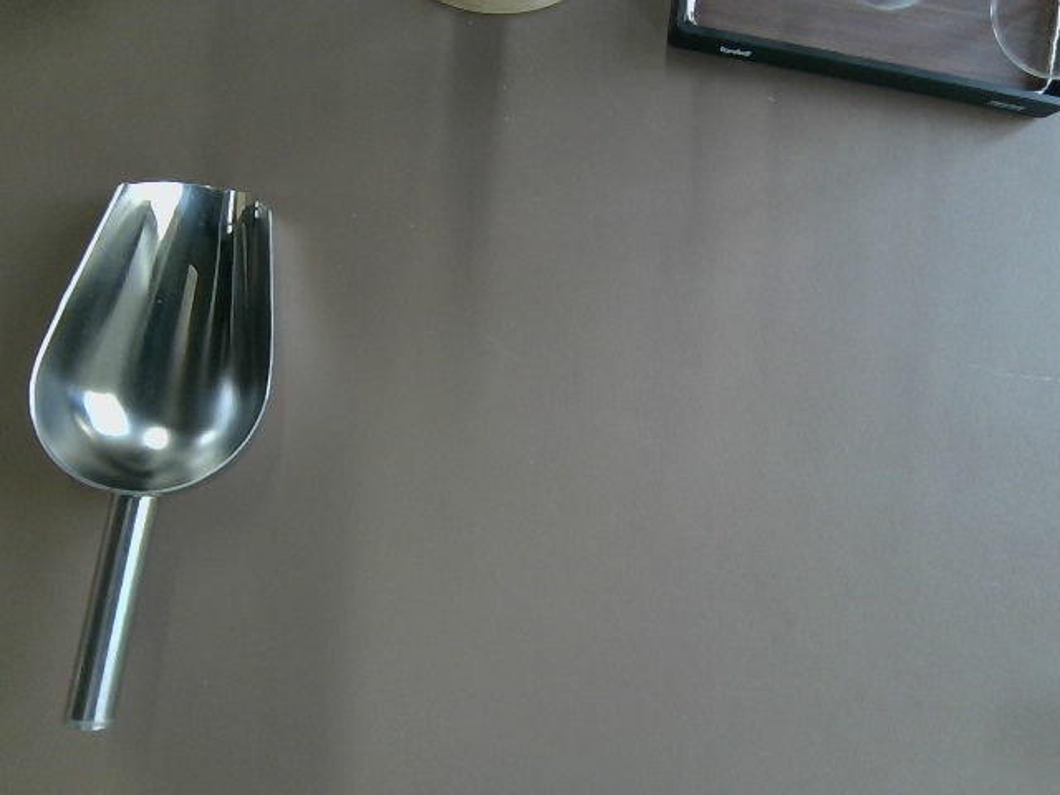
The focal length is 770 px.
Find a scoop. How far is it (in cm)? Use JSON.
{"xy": [153, 368], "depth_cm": 35.0}
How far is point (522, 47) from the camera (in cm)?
38.1
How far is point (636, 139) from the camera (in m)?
0.385
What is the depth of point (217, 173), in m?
0.368
